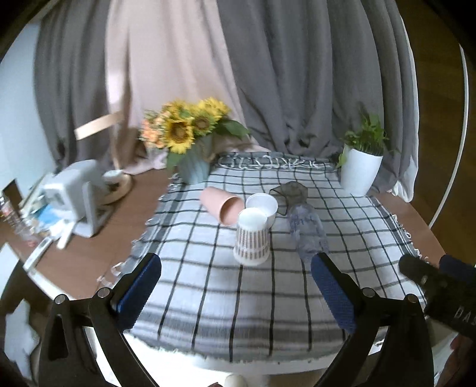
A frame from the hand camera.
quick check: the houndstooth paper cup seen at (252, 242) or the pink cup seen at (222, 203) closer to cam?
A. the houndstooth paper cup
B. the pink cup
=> A.
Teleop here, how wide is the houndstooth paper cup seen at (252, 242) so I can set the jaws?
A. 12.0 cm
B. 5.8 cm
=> B.
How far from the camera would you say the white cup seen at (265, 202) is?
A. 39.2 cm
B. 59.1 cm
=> A.
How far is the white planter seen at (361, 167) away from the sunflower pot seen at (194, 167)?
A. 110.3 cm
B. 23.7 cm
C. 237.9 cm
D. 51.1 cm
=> D.
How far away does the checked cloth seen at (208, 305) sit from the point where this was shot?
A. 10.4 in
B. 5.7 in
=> A.
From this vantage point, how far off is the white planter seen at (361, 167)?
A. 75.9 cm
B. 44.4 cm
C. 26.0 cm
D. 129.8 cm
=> B.
